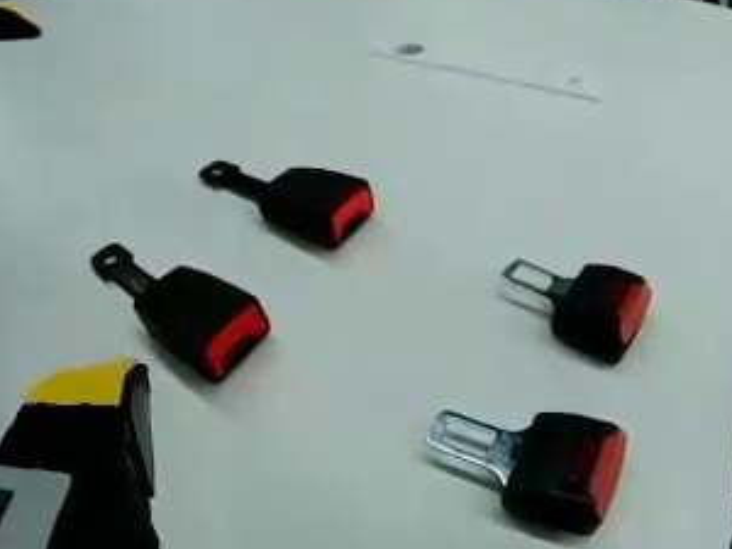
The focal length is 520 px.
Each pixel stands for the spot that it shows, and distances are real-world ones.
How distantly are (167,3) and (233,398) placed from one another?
1.02 m

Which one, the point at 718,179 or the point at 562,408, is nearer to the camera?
the point at 562,408

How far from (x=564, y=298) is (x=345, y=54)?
0.50 metres

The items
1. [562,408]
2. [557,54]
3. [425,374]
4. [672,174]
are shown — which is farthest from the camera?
[557,54]

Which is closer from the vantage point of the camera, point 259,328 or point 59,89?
point 259,328

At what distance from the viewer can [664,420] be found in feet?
0.78

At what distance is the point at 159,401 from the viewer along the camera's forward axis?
0.899ft

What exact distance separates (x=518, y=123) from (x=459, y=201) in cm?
14.6

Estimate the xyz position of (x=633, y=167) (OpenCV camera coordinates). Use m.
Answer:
(0.239, -0.088, 0.410)

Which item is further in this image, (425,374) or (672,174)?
(672,174)

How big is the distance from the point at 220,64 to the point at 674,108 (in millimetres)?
590

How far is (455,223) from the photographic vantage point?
37.4 cm

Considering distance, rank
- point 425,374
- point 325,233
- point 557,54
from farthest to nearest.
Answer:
point 557,54 > point 325,233 > point 425,374

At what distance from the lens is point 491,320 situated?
30.6 cm

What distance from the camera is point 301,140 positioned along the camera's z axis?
481 millimetres

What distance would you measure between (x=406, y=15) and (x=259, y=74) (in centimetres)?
32.1

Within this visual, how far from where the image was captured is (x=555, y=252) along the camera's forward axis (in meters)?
0.34

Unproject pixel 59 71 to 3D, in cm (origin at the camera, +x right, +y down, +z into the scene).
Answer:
(-52.3, -29.7, 70.3)

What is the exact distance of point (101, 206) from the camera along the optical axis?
416 millimetres

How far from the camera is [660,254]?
1.071ft

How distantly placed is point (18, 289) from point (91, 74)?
1.592 ft

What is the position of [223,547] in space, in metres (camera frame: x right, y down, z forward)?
(-0.068, 0.132, 0.213)

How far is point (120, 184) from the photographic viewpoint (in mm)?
439
